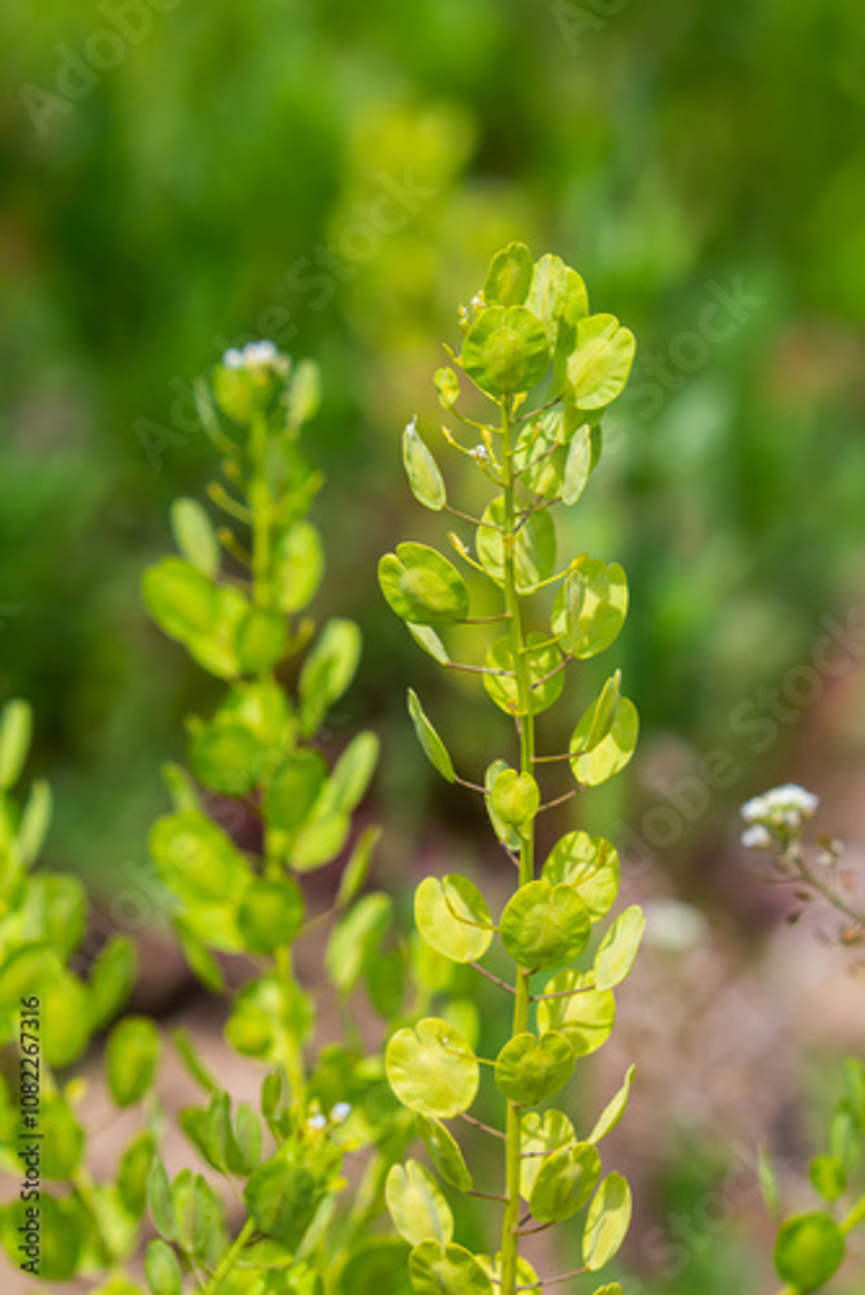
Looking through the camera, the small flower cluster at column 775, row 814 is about 372 mm away.
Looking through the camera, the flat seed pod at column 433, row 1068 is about 297 mm away.
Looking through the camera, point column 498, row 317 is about 284 mm away.
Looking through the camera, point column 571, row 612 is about 289 mm away.
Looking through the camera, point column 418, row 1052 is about 297 mm away.
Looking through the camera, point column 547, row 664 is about 307 mm away.
